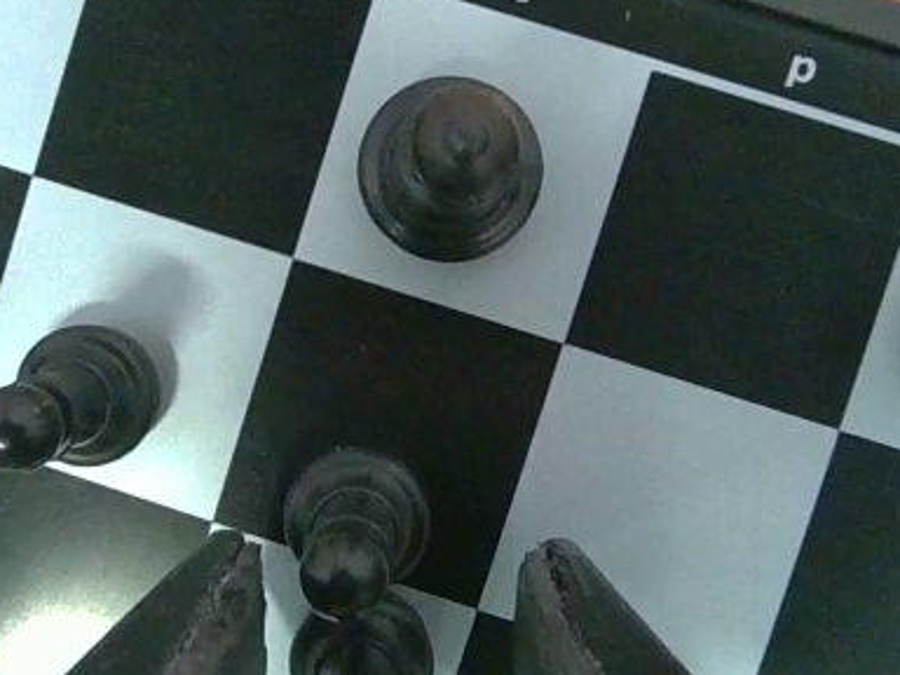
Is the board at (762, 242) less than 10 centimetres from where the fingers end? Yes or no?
Yes
